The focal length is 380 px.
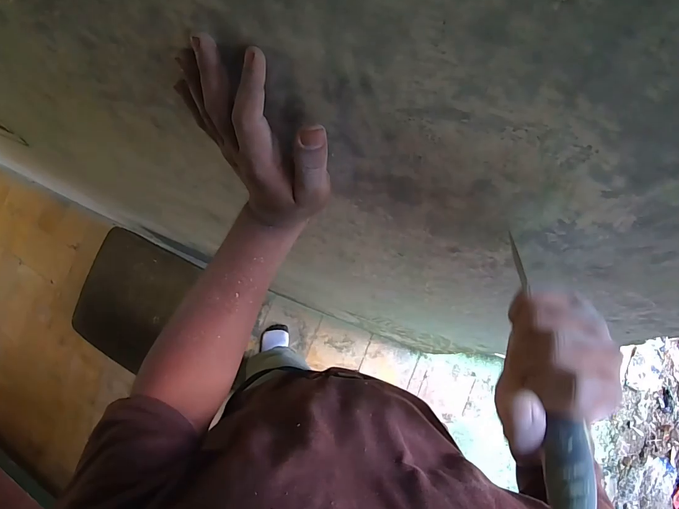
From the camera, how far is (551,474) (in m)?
0.138

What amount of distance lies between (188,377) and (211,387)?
0.024 m

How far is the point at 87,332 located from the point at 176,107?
3.599 feet

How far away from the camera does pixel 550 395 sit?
153 millimetres

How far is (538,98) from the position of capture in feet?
0.462

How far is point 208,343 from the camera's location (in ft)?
0.995

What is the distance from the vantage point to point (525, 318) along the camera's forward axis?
0.589 feet

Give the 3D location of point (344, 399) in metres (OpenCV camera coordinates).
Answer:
(0.004, 0.144, 0.362)

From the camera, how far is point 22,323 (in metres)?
1.363

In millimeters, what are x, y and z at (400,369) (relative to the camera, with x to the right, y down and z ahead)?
(236, 450, 1441)

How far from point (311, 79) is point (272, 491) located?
9.61 inches

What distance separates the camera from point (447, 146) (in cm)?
20.7

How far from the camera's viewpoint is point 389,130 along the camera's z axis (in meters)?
0.217

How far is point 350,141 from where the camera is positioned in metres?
0.245

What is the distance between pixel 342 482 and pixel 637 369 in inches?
75.05

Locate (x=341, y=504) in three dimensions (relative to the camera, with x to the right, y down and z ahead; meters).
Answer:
(-0.002, 0.158, 0.204)
